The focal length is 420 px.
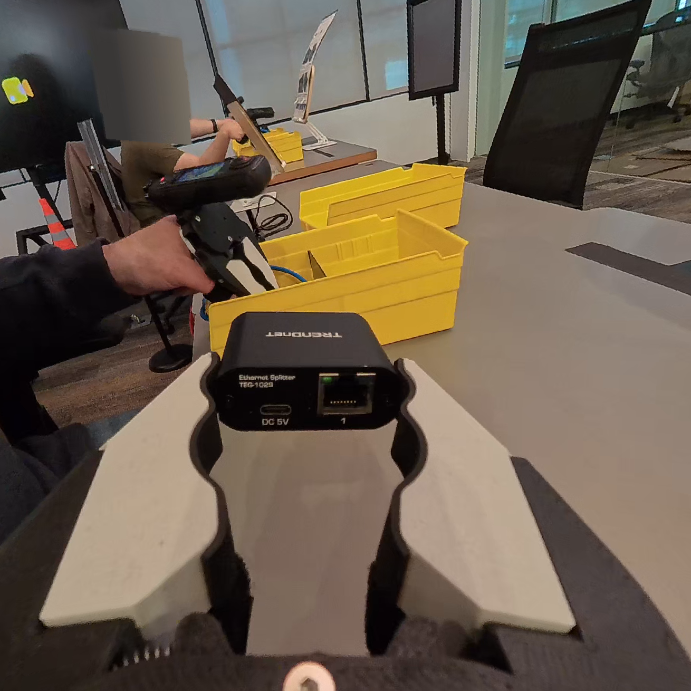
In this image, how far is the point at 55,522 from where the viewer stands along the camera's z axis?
2.60 inches

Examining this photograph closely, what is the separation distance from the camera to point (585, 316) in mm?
516

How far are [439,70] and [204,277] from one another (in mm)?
1683

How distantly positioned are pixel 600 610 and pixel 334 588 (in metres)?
0.23

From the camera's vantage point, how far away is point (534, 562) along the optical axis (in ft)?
0.22

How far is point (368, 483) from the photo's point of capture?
332mm

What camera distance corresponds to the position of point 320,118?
16.302 feet

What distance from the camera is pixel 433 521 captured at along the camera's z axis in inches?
2.91

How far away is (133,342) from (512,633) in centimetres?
262.6

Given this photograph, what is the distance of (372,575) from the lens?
0.26 meters

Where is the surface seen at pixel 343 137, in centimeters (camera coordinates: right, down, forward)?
(-6.7, -224.9, 511.6)

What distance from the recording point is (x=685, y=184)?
3172 mm

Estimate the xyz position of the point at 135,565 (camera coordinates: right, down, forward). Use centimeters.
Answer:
(-3.3, 3.5, 6.1)

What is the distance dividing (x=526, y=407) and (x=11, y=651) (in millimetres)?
399

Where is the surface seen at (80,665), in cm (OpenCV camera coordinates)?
(-3.4, 4.2, 4.7)

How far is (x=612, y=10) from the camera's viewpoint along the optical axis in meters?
1.20

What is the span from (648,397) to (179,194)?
18.03 inches
